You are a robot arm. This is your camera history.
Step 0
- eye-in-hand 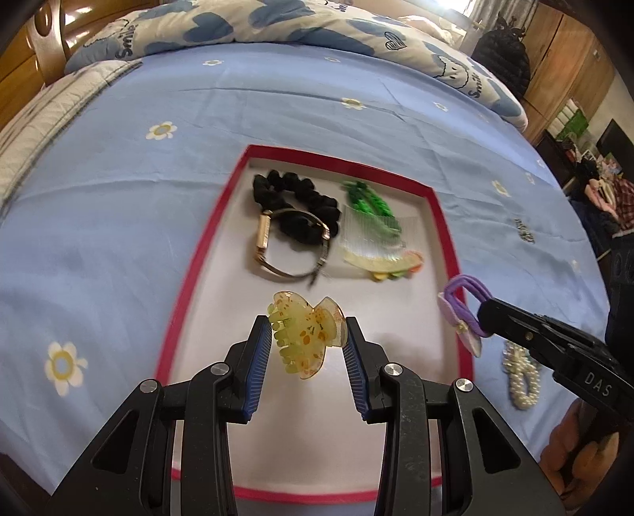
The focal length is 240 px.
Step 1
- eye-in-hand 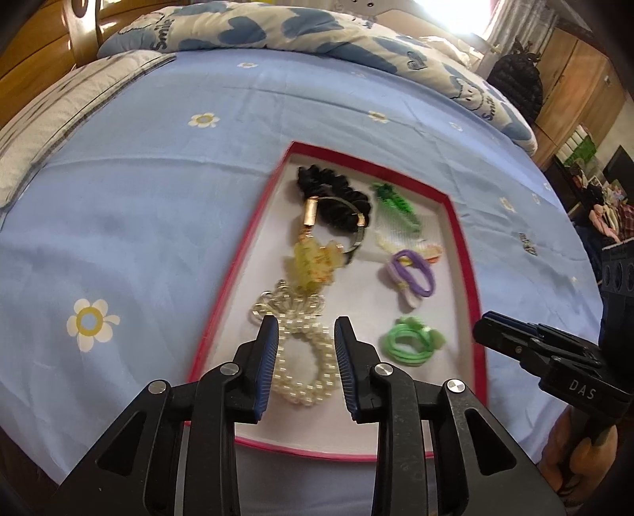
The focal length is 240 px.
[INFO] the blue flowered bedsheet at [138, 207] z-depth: 20 centimetres.
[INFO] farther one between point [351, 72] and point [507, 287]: Point [351, 72].
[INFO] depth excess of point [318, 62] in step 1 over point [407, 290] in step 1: 36 centimetres.
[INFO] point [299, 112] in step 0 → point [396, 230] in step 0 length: 24 centimetres.
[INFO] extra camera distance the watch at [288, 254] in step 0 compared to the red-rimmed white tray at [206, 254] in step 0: 3 centimetres.
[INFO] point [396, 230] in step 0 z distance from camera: 21 centimetres.
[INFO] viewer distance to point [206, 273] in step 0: 18 centimetres.
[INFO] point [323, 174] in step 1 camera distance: 25 centimetres.
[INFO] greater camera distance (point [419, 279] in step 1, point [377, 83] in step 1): Point [377, 83] in step 1.
